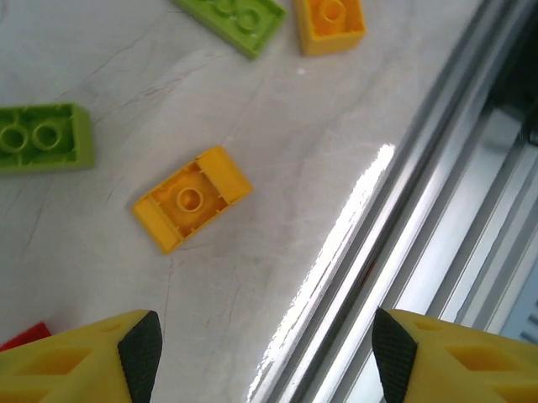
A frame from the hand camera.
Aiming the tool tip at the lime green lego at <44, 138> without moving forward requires 4.4 inches left and 1.1 inches up.
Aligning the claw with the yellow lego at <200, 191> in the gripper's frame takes 1.3 inches left and 0.1 inches up.
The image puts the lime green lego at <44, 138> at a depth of 6.6 inches.
